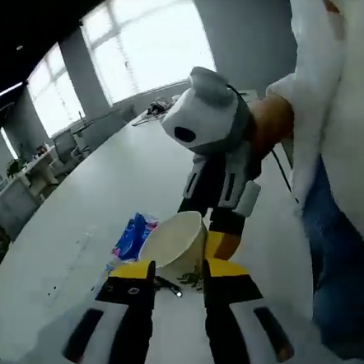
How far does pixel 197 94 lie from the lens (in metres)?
0.143

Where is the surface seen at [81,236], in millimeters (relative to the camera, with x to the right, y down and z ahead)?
(-321, 174, 468)

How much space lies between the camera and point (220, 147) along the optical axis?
16.5 centimetres

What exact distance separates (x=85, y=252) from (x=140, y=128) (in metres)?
0.986

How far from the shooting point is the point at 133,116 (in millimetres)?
2451

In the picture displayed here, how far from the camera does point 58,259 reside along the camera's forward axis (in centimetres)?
40.6

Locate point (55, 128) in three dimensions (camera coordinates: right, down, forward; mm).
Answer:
(-2889, -1245, 3073)

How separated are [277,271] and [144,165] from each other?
60.5cm

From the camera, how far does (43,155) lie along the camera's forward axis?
246.0cm

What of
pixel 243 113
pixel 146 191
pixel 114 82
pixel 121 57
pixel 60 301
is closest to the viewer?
pixel 243 113

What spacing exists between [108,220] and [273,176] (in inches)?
19.92

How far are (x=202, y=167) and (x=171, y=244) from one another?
95 millimetres

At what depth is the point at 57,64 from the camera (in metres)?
2.084

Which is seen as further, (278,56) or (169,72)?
(169,72)

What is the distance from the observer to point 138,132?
44.99 inches

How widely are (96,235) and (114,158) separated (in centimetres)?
53.3

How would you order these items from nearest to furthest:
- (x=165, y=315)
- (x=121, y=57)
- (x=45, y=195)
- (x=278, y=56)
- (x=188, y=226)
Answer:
(x=188, y=226) < (x=165, y=315) < (x=278, y=56) < (x=121, y=57) < (x=45, y=195)

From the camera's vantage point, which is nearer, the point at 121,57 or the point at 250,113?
the point at 250,113

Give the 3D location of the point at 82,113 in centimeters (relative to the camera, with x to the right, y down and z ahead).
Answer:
(-183.7, -126.8, 267.5)

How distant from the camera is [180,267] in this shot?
0.137m

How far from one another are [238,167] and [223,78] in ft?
0.274

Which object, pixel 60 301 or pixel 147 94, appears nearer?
pixel 60 301

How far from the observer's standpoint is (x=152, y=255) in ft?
0.573
